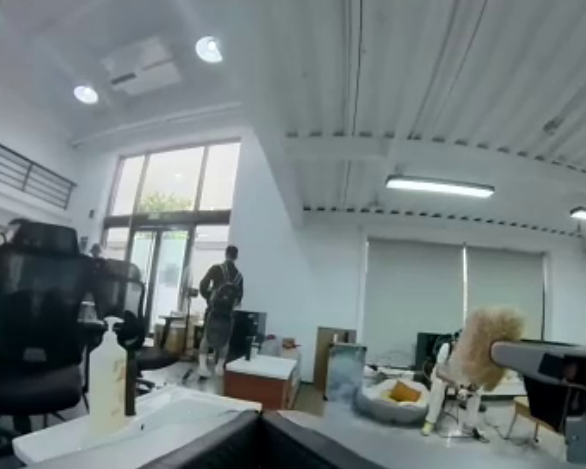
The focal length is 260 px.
> So which is further, the spot at (123, 299) or the spot at (57, 307)?
The spot at (123, 299).
> Between the black office chair at (31, 326) and the spot at (123, 299), what's the distance in meters? A rough figure will do.
1.0 meters.
> Can you tell how far the black office chair at (31, 326) is from the camera in meters? A rough figure will do.
0.8 meters.
> camera distance: the spot at (135, 68) less than the spot at (107, 245)? Return a boolean.
True
> What is the direct line distance between the spot at (280, 266) and the spot at (469, 240) in meters? A rough figure will do.
3.3 meters.
